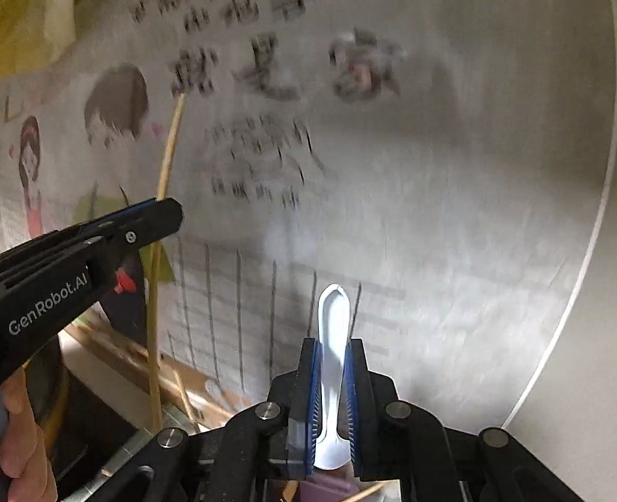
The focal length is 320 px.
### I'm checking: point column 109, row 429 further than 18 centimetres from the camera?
yep

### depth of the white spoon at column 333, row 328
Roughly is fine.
approximately 13 centimetres

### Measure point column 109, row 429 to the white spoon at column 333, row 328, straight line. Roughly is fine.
approximately 48 centimetres

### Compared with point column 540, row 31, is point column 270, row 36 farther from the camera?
yep

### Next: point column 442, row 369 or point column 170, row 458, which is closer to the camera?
point column 170, row 458

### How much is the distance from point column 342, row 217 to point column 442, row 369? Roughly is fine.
approximately 17 centimetres

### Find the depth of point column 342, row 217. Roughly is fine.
approximately 26 centimetres

